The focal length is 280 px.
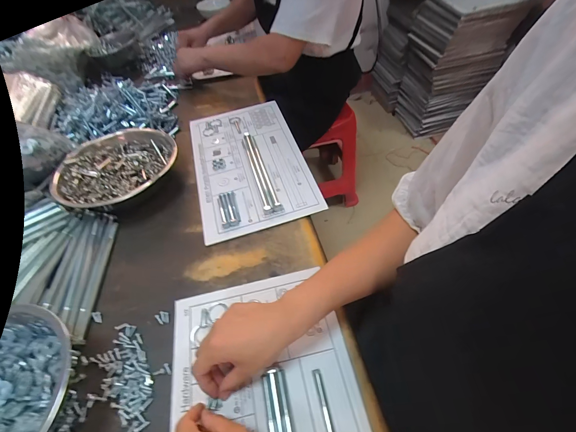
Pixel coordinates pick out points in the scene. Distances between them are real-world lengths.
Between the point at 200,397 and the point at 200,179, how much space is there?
1.276 feet

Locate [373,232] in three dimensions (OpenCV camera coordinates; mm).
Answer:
(115, 22, 377)

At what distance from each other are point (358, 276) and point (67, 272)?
1.486 ft

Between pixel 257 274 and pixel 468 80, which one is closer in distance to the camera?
pixel 257 274

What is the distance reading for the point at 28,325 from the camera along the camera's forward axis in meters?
0.363

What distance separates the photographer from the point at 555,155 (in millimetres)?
169

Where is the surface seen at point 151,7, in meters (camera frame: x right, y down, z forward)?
(-0.556, -0.849, 1.141)

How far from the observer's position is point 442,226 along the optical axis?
244 millimetres

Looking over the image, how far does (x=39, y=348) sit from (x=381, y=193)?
1475mm

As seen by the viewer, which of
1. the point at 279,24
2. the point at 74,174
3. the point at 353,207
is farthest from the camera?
the point at 353,207

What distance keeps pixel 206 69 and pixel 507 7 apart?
4.745 ft

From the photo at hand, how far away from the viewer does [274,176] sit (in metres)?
0.569

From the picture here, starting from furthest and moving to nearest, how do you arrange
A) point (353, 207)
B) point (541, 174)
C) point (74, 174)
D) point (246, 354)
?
point (353, 207) > point (74, 174) > point (246, 354) > point (541, 174)

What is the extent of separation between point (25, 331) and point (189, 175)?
0.353 metres

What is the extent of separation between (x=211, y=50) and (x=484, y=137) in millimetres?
665

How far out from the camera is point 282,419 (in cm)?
32.1

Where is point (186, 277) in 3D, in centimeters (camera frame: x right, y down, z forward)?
(-16.5, 10.0, 45.3)

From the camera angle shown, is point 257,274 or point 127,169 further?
point 127,169

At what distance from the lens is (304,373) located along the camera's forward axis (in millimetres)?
354

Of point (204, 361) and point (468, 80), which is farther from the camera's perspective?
point (468, 80)

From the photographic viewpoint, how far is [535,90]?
0.597 ft

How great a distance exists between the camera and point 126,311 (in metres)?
0.419

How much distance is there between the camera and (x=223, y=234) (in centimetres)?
49.2
